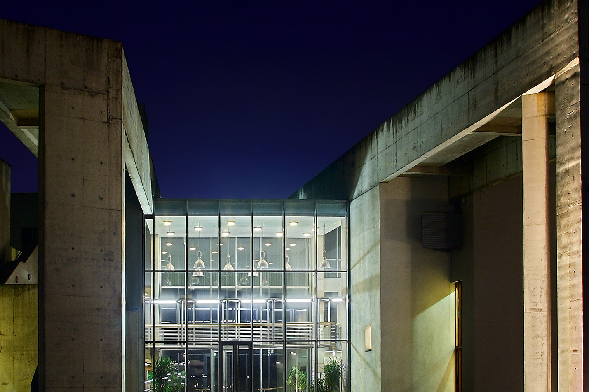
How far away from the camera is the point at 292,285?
2688 cm

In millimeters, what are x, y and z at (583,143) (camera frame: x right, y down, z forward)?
(4567, -834, 13541)

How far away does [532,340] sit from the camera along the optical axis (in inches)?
614

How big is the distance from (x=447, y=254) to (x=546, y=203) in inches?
352

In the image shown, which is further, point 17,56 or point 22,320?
point 22,320

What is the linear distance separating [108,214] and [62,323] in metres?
2.03

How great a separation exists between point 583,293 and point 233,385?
14622mm

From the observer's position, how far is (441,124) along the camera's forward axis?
1946 centimetres

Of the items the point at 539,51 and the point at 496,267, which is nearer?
the point at 539,51

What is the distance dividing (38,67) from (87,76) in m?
0.85

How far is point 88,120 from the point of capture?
15535 mm

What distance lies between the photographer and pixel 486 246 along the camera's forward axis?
22.7 meters

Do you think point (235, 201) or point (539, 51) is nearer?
point (539, 51)

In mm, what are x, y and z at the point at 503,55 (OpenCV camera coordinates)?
(4008, -2705, 16539)

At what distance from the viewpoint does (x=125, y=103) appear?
1716 cm

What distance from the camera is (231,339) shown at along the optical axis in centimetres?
2618

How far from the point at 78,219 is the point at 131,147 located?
4158mm

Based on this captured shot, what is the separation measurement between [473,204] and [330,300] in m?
6.13

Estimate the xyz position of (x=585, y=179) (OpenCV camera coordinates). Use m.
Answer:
(4.56, -0.25, 13.47)

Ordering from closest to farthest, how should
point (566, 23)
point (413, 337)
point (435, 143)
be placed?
point (566, 23), point (435, 143), point (413, 337)

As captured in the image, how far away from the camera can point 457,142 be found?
19378 mm

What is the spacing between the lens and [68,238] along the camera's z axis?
14.9 m

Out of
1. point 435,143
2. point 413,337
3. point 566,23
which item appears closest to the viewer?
point 566,23
